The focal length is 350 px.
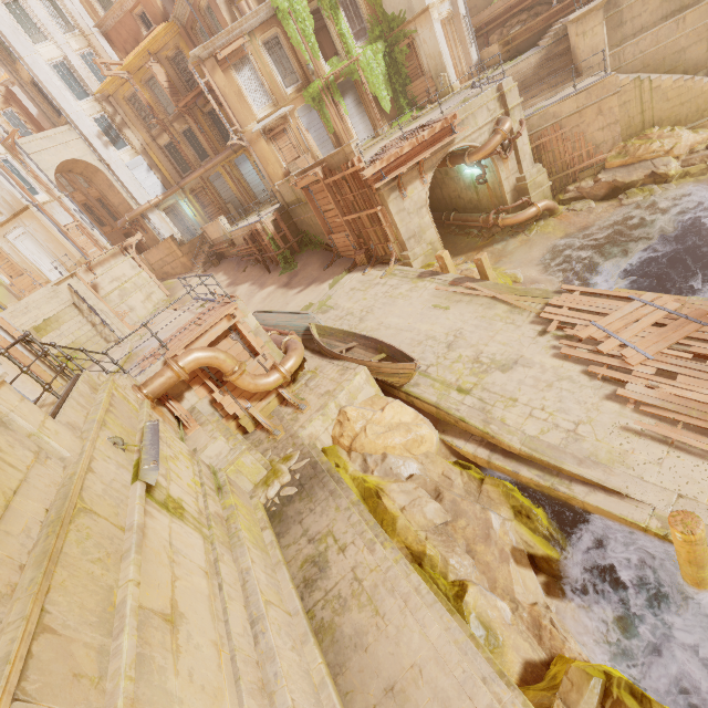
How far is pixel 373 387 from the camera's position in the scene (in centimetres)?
1098

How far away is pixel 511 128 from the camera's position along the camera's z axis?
1617 centimetres

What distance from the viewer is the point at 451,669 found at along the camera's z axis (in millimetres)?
4406

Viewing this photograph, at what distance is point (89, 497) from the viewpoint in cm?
396

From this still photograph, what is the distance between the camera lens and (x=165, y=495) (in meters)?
5.50

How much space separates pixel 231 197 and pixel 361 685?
35.4m

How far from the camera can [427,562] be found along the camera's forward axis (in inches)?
271

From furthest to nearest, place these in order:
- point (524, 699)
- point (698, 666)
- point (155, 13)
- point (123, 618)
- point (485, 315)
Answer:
point (155, 13) > point (485, 315) > point (698, 666) > point (524, 699) > point (123, 618)

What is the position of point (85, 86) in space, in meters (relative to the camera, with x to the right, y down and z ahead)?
(-21.18, -21.10, 27.95)

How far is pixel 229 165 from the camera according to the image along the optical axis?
30453mm

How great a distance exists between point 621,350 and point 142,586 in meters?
11.0

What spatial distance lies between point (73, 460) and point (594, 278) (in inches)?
661

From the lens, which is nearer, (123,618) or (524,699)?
(123,618)

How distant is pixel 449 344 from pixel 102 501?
10.2m

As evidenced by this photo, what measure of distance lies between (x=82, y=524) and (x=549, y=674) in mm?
7141

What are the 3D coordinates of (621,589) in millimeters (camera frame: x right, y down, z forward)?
(5259, 4628, 6969)

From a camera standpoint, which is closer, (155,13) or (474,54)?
(474,54)

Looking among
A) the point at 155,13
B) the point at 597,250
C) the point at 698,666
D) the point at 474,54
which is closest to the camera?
the point at 698,666

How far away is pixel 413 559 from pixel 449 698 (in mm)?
2801

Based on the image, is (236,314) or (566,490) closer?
(566,490)

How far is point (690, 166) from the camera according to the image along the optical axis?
15.4m

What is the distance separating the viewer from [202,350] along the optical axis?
9234 millimetres

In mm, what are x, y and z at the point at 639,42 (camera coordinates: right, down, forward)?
(13026, -14185, 16125)
